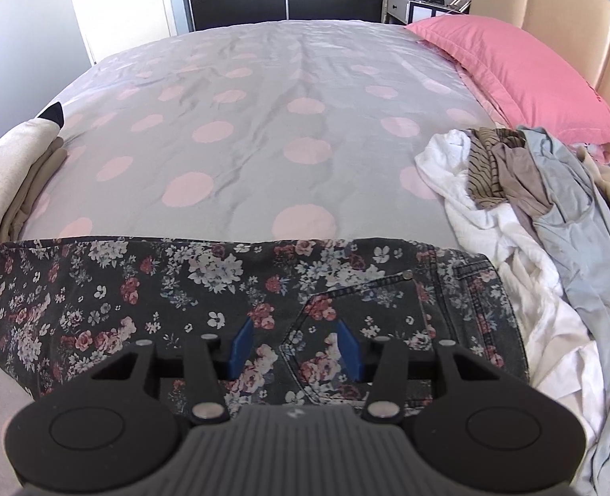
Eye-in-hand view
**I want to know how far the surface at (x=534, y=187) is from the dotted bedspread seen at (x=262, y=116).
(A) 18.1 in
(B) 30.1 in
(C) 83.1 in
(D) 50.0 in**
(A) 18.1 in

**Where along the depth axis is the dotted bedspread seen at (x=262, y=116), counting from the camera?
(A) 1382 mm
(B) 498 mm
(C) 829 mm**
(B) 498 mm

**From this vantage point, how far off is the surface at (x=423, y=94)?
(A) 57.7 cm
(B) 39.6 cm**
(A) 57.7 cm

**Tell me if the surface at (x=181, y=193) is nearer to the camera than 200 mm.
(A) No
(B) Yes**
(A) No

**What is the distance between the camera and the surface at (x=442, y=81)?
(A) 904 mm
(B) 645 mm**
(B) 645 mm

